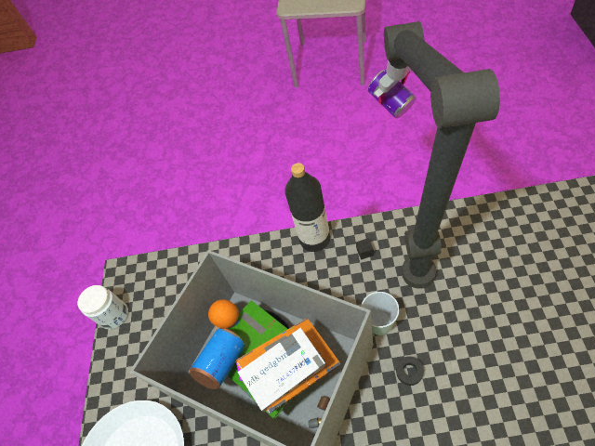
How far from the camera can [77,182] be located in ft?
8.33

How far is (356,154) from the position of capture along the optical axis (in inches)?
92.57

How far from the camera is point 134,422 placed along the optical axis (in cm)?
112.3

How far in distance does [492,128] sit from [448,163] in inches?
71.60

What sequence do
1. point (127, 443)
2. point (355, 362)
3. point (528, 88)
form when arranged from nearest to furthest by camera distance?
point (355, 362), point (127, 443), point (528, 88)

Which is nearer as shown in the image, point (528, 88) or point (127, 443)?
point (127, 443)

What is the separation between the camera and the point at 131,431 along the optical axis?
3.651ft

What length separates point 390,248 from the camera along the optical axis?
126.6cm

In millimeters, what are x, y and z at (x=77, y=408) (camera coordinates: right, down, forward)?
(-847, 717, 1876)

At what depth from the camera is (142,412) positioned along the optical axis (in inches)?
44.14

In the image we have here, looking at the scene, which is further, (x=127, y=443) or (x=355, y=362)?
(x=127, y=443)

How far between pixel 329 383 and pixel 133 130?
2084mm

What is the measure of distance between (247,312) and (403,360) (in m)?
0.39

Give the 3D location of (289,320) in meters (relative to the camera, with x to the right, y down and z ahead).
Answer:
(-0.019, 0.248, 1.198)

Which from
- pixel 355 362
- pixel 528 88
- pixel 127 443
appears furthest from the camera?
pixel 528 88

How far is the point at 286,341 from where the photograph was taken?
0.96 m

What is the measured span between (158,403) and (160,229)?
4.241ft

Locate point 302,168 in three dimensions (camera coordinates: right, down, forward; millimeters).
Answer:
(12, -123, 1062)

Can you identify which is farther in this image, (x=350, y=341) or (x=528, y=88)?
(x=528, y=88)

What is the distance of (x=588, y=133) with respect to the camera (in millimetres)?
2198

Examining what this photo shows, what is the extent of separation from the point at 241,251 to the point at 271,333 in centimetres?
31.8

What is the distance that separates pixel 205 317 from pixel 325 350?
0.32 meters

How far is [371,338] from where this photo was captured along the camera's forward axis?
42.22 inches
